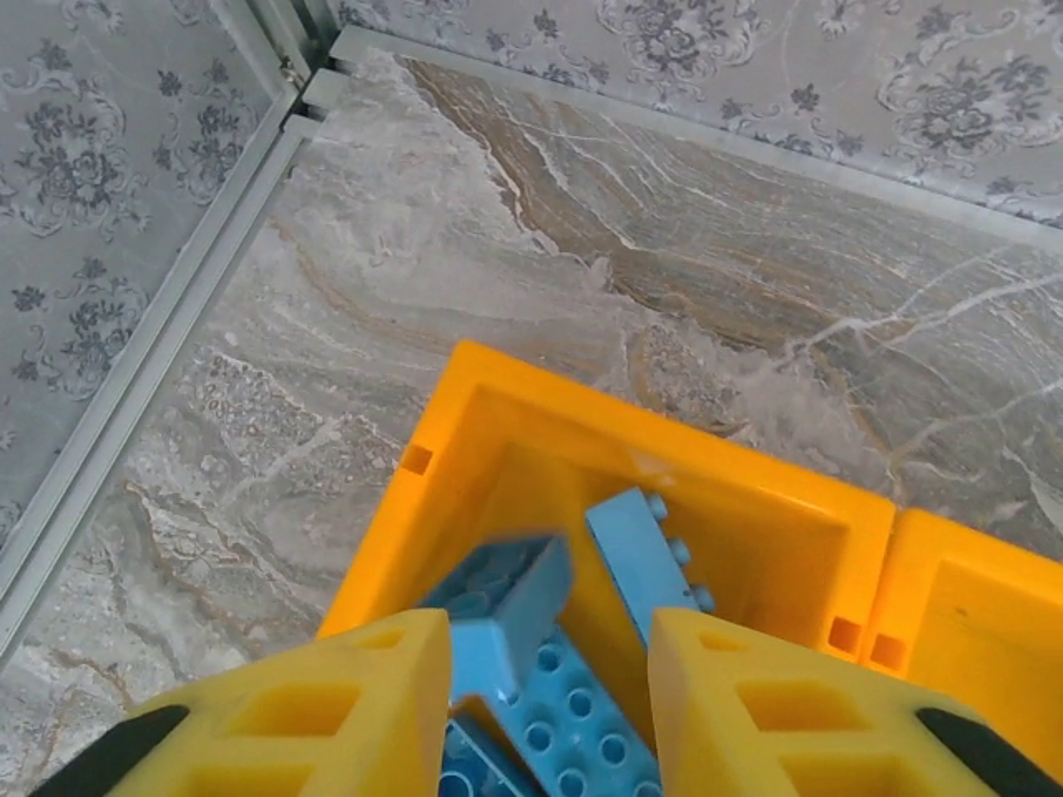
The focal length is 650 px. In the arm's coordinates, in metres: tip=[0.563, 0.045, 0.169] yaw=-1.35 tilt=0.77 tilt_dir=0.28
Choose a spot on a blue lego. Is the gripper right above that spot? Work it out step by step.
Blue lego: pixel (643, 563)
Going straight down, the gripper lands at: (567, 632)
Error right in the image ≈ 0.023 m
Error up in the image ≈ 0.020 m
Image right, in the arm's axes = (cos(yaw), sin(yaw)) = (cos(-1.35), sin(-1.35)) = (0.219, -0.976)
Image up, in the arm's axes = (-sin(yaw), cos(yaw)) = (0.976, 0.219)
Move = error right × image right + error up × image up = 0.023 × (0.219, -0.976) + 0.020 × (0.976, 0.219) = (0.025, -0.018) m
Goal = tip + move = (0.563, 0.045) + (0.025, -0.018) = (0.588, 0.027) m
Length of the move = √(0.025² + (-0.018)²) = 0.031 m
Lined up (within 0.02 m)? 0.031 ≥ 0.02, so no
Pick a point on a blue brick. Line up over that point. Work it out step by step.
Blue brick: pixel (582, 748)
Going straight down, the gripper lands at: (567, 632)
Error right in the image ≈ 0.004 m
Error up in the image ≈ -0.033 m
Image right, in the arm's axes = (cos(yaw), sin(yaw)) = (cos(-1.35), sin(-1.35)) = (0.219, -0.976)
Image up, in the arm's axes = (-sin(yaw), cos(yaw)) = (0.976, 0.219)
Move = error right × image right + error up × image up = 0.004 × (0.219, -0.976) + (-0.033) × (0.976, 0.219) = (-0.031, -0.011) m
Goal = tip + move = (0.563, 0.045) + (-0.031, -0.011) = (0.532, 0.034) m
Length of the move = √((-0.031)² + (-0.011)²) = 0.033 m
Already lined up (within 0.02 m)? 0.033 ≥ 0.02, so no
